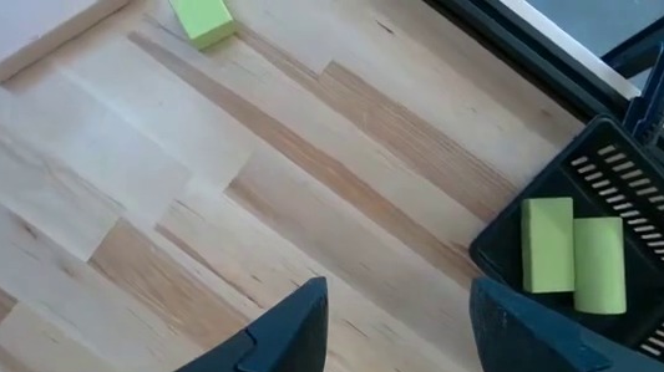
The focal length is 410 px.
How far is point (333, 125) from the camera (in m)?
0.270
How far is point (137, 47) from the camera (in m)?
0.263
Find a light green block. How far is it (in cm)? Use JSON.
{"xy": [547, 213], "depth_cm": 25.8}
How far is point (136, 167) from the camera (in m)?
0.263
